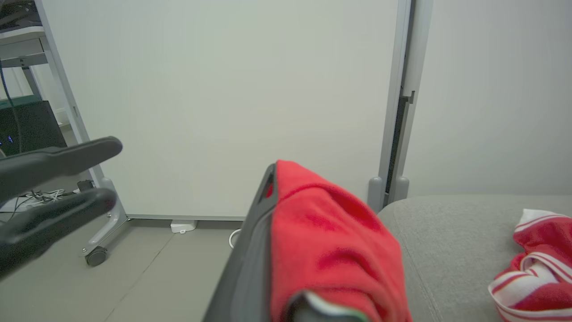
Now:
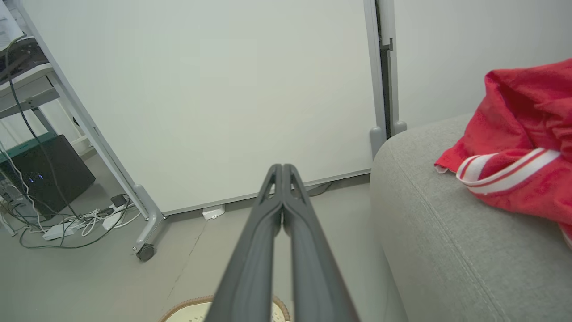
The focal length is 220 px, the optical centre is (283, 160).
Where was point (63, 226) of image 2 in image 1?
[17, 200]
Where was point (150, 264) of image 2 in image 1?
[97, 272]
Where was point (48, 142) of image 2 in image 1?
[28, 106]
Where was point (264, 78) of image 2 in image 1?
[271, 100]
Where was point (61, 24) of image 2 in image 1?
out of view
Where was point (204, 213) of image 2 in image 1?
[173, 225]
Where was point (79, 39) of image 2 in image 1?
[80, 10]
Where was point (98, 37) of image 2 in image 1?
[101, 13]
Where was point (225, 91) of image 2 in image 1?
[226, 103]
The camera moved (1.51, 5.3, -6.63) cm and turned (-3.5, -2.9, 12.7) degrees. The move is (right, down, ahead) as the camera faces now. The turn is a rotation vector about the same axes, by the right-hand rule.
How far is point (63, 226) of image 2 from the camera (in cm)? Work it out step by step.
Same point in image 1: (17, 200)
Lens distortion: too large to triangulate
Estimated depth ≈ 125.2 cm
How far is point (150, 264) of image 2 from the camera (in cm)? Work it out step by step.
Same point in image 1: (97, 272)
Lens distortion: too large to triangulate
Estimated depth ≈ 82.5 cm
